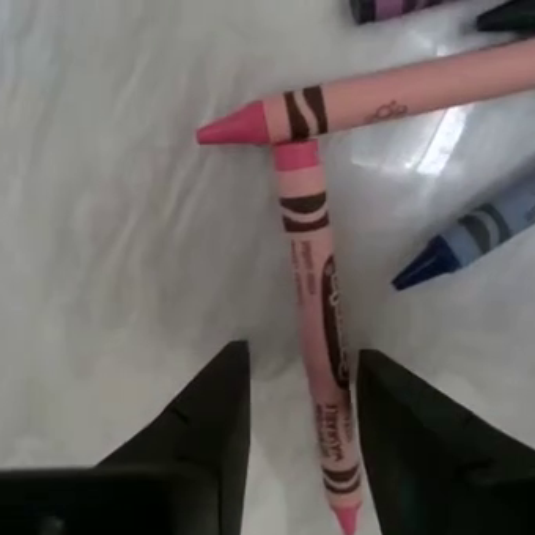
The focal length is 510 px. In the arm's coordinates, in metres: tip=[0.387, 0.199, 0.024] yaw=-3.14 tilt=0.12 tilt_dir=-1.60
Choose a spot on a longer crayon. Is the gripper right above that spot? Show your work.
Longer crayon: at (438, 87)
Where the gripper would land: (303, 372)
Error right in the image ≈ 0.020 m
Error up in the image ≈ 0.056 m
Image right, in the arm's axes = (cos(yaw), sin(yaw)) = (cos(-3.14), sin(-3.14)) = (-1.000, -0.002)
Image up, in the arm's axes = (-sin(yaw), cos(yaw)) = (0.002, -1.000)
Move = error right × image right + error up × image up = 0.020 × (-1.000, -0.002) + 0.056 × (0.002, -1.000) = (-0.020, -0.056) m
Goal = tip + move = (0.387, 0.199) + (-0.020, -0.056) = (0.367, 0.143) m
Length of the move = √((-0.020)² + (-0.056)²) = 0.059 m
Lined up (within 0.02 m)? 0.059 ≥ 0.02, so no
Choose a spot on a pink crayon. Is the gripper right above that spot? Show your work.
Pink crayon: at (317, 340)
Where the gripper would land: (303, 372)
Error right in the image ≈ 0.001 m
Error up in the image ≈ 0.010 m
Image right, in the arm's axes = (cos(yaw), sin(yaw)) = (cos(-3.14), sin(-3.14)) = (-1.000, -0.002)
Image up, in the arm's axes = (-sin(yaw), cos(yaw)) = (0.002, -1.000)
Move = error right × image right + error up × image up = 0.001 × (-1.000, -0.002) + 0.010 × (0.002, -1.000) = (-0.001, -0.010) m
Goal = tip + move = (0.387, 0.199) + (-0.001, -0.010) = (0.386, 0.189) m
Length of the move = √((-0.001)² + (-0.010)²) = 0.010 m
Lined up (within 0.02 m)? 0.010 < 0.02, so yes
